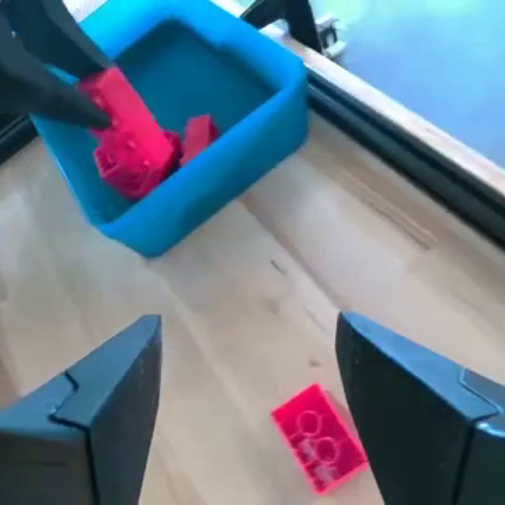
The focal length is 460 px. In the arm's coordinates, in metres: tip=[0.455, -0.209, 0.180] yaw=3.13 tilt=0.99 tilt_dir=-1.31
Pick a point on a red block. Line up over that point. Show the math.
Red block: pixel (328, 450)
Going straight down, the gripper lands at: (345, 446)
Gap right in the picture ≈ -0.009 m
Gap up in the picture ≈ -0.002 m
Picture right, in the arm's axes = (cos(yaw), sin(yaw)) = (cos(3.13), sin(3.13)) = (-1.000, 0.012)
Picture up, in the arm's axes = (-sin(yaw), cos(yaw)) = (-0.012, -1.000)
Move = gap right * picture right + gap up * picture up = -0.009 * (-1.000, 0.012) + (-0.002) * (-0.012, -1.000) = (0.009, 0.002) m
Target = tip + move = (0.455, -0.209) + (0.009, 0.002) = (0.464, -0.207) m
Distance to move = sqrt(0.009^2 + 0.002^2) = 0.009 m
Lined up already (within 0.02 m)? 0.009 < 0.02, so yes
